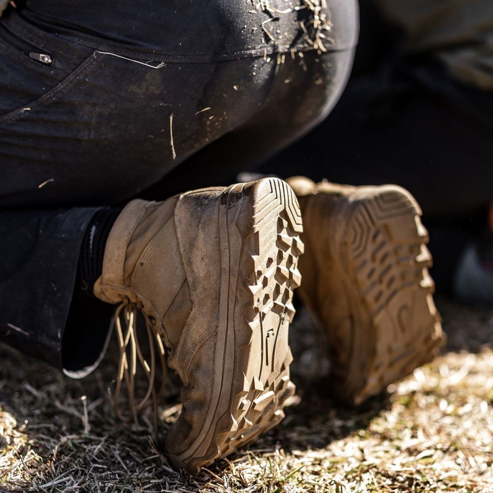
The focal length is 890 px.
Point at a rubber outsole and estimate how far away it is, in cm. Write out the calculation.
Position in the image: (251, 316)
Edges: (234, 450), (271, 178)
Apparent size = √((271 - 234)² + (450 - 178)²) = 275 px
Physical size ≈ 24.3 cm
Distance = focal length · physical size / apparent size = 890 · 24.3 / 275 = 78.6 cm
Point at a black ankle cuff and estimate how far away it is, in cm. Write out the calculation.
Position in the image: (94, 249)
Edges: (80, 292), (106, 208)
Apparent size = √((106 - 80)² + (292 - 208)²) = 88 px
Physical size ≈ 8.4 cm
Distance = focal length · physical size / apparent size = 890 · 8.4 / 88 = 85.0 cm
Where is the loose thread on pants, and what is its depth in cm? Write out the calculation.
Position in the image: (135, 61)
Edges: (94, 51), (165, 66)
Apparent size = √((165 - 94)² + (66 - 51)²) = 73 px
Physical size ≈ 6.6 cm
Distance = focal length · physical size / apparent size = 890 · 6.6 / 73 = 80.5 cm
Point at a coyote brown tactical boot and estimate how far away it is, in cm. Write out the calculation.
Position in the image: (215, 305)
Edges: (204, 189), (230, 452)
Apparent size = √((230 - 204)² + (452 - 189)²) = 264 px
Physical size ≈ 23.7 cm
Distance = focal length · physical size / apparent size = 890 · 23.7 / 264 = 79.9 cm
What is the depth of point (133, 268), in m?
0.83
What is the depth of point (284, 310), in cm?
82.4
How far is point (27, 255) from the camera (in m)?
0.86
